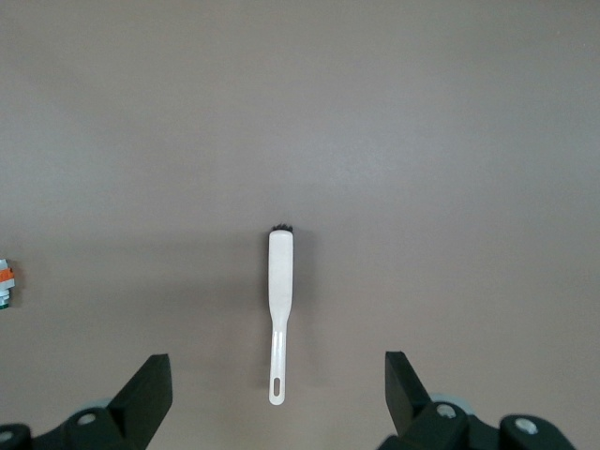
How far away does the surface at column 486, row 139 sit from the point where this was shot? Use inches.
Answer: 24.2 inches
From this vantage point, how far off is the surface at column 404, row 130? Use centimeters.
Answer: 61.3 centimeters
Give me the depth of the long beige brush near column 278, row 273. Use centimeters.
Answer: 59.0 centimeters
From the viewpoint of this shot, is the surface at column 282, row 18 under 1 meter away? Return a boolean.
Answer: true
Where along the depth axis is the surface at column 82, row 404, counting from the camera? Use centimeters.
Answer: 66.0 centimeters
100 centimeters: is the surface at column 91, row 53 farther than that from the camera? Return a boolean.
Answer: false
